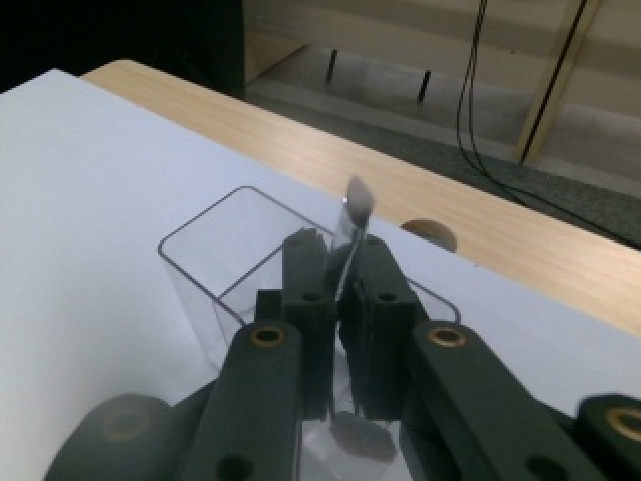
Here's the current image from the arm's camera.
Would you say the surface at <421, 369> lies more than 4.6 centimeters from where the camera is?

Yes

